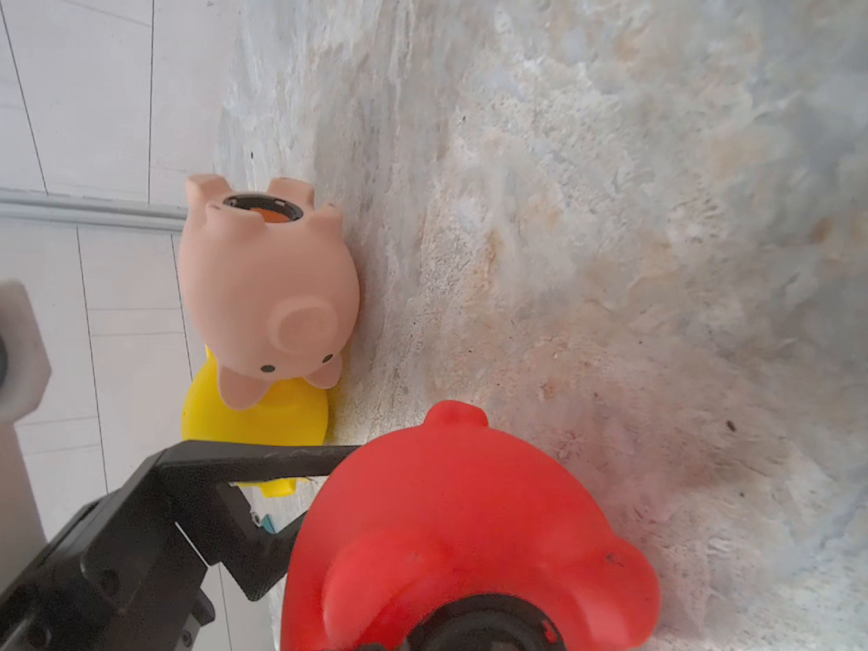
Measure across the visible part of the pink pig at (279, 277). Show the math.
Real size ≈ 9.5 cm
Edge pixels: (185, 301), (352, 259)
Size in the image = sqrt((352 - 185)^2 + (301 - 259)^2) = 172 px
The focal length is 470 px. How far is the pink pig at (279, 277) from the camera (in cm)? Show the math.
Depth = focal length * real size / size in the image = 470 * 9.5 / 172 = 26.0 cm
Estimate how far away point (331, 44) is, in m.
0.312
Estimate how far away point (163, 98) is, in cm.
59.2
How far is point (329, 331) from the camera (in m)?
0.276
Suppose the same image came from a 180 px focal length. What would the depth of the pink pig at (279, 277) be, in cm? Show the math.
Depth = focal length * real size / size in the image = 180 * 9.5 / 172 = 9.9 cm
